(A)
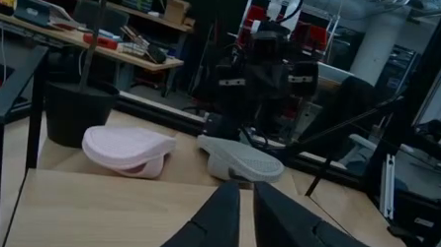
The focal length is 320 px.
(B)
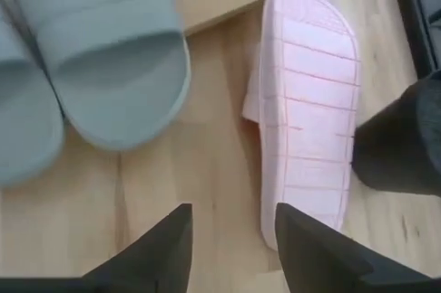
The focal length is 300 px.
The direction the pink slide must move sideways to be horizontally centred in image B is left.
